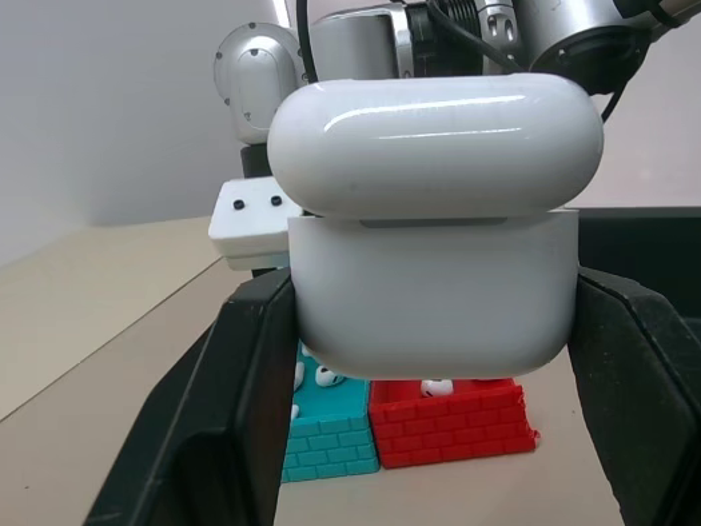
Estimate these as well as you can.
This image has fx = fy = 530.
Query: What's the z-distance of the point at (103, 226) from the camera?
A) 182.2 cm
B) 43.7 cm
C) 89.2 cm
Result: C
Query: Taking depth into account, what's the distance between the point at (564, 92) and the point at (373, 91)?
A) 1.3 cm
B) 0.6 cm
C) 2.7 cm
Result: C
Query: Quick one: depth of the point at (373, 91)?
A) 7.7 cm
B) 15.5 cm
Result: A
